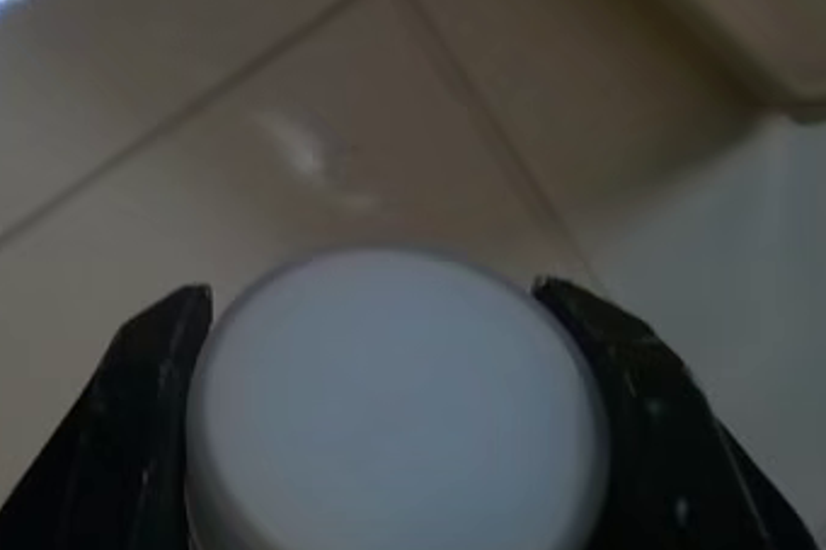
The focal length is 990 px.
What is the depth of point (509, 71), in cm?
77.6
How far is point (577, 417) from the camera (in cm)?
8.0
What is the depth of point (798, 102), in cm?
74.8
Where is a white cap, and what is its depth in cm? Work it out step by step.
Position in the image: (388, 415)
Edge pixels: (189, 446), (603, 488)
Size in the image = sqrt((603 - 189)^2 + (488 - 446)^2) = 416 px
True size: about 3.3 cm
Distance = focal length * true size / size in the image = 990 * 3.3 / 416 = 7.9 cm
